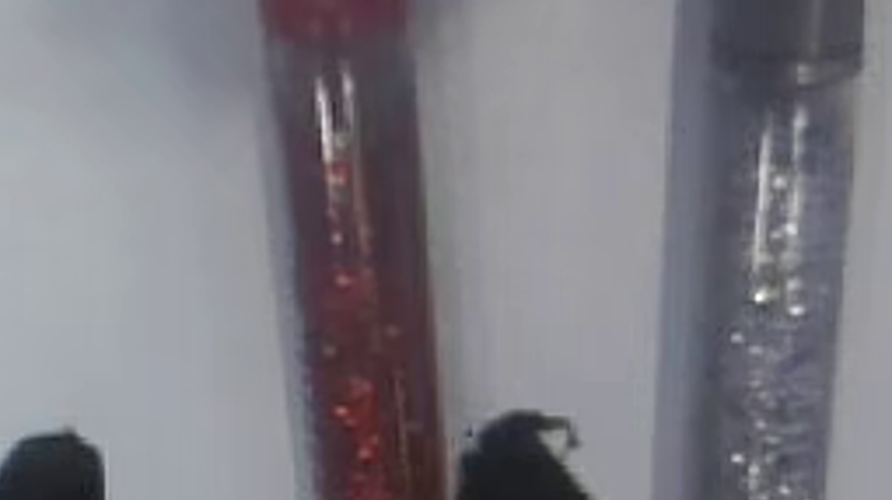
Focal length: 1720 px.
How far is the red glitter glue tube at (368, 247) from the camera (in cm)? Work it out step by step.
Real size ≈ 1.3 cm
Endpoints: (294, 255), (426, 241)
Size in the image = sqrt((426 - 294)^2 + (255 - 241)^2) = 133 px
Depth = focal length * real size / size in the image = 1720 * 1.3 / 133 = 16.8 cm
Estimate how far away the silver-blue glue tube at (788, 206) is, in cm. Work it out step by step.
Real size ≈ 1.2 cm
Endpoints: (716, 202), (849, 211)
Size in the image = sqrt((849 - 716)^2 + (211 - 202)^2) = 133 px
Depth = focal length * real size / size in the image = 1720 * 1.2 / 133 = 15.5 cm
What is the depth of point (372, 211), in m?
0.166
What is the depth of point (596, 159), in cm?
17.5
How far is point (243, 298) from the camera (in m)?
0.180
